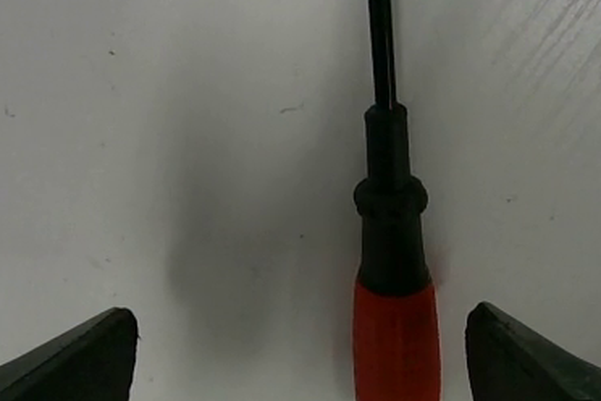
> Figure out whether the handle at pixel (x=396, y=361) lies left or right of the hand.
Right, that's it.
